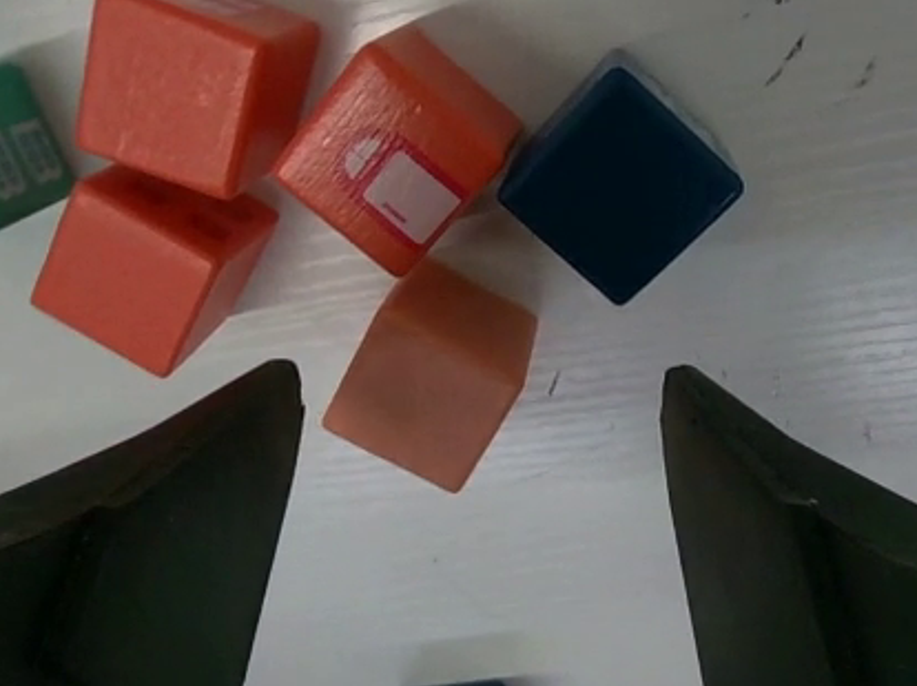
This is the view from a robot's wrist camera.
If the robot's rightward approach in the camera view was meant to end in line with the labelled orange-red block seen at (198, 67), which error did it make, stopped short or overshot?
Overshot
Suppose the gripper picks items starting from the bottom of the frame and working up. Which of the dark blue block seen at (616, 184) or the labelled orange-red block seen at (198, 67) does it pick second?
The labelled orange-red block
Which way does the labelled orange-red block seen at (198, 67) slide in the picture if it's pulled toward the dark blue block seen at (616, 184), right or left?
Right
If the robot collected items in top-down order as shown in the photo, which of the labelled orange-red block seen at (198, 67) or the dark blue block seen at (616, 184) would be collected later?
The dark blue block
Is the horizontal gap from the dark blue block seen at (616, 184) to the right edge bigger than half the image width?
No
